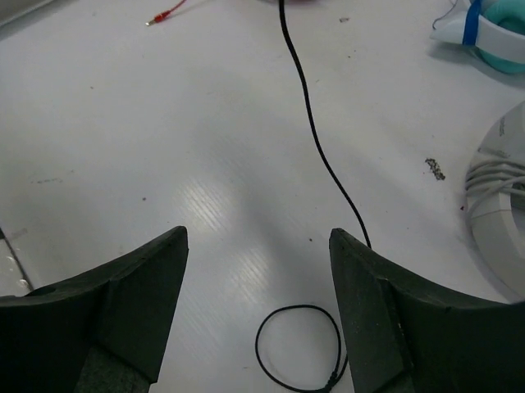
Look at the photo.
Query: The headphones at (487, 24) is how far from the camera in centimetres? Return JSON.
Result: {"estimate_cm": 36.0}
Query: Estimate the left/right move needed to align the gripper with the headphones at (487, 24). Answer in centimetres. Return JSON. Count right as positive.
Result: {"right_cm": 25.0}
